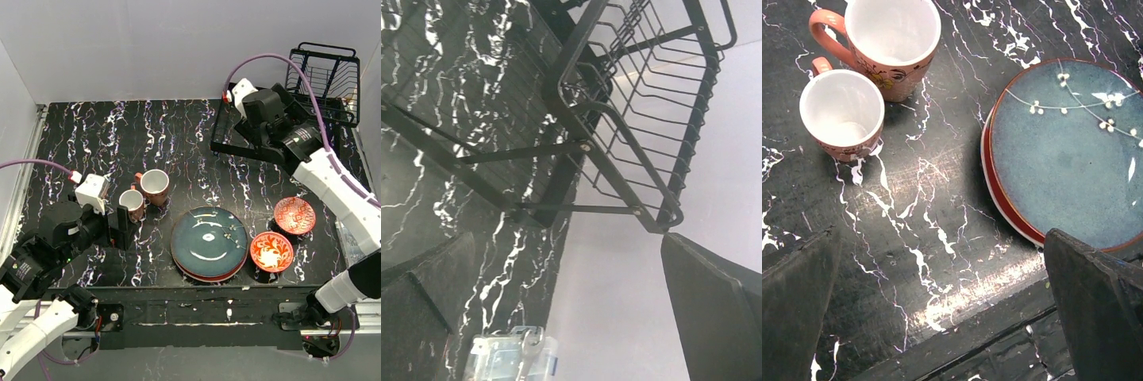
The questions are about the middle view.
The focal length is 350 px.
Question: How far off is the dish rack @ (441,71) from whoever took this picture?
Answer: around 42.8 cm

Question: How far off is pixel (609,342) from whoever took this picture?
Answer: around 52.4 cm

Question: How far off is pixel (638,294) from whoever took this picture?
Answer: around 52.0 cm

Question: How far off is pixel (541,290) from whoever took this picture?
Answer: around 56.2 cm

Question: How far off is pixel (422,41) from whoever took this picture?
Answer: around 40.9 cm

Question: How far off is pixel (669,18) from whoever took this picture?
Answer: around 53.9 cm

